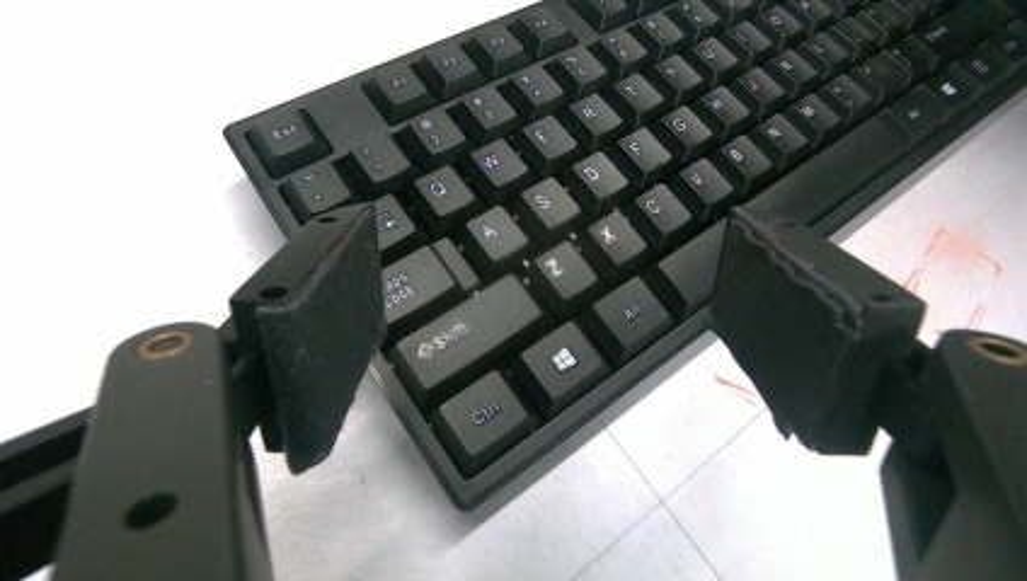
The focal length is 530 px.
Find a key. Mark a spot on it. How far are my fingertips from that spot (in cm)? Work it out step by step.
Where the fingertips would meet: at (536, 267), depth ≈ 10.8 cm
Key: at (454, 347), depth ≈ 13.0 cm
Ahead = object depth - fingertip depth = 13.0 - 10.8 = 2.2 cm
Right of the fingertips ≈ -1.9 cm
Down from the fingertips ≈ 1.9 cm
Total distance = √(ahead² + right² + down²) = √(2.2² + (-1.9)² + 1.9²) = 3.5 cm
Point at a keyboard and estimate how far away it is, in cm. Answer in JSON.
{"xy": [553, 146], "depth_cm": 15.9}
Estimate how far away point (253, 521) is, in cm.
5.6
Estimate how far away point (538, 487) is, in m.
0.14
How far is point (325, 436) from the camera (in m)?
0.08
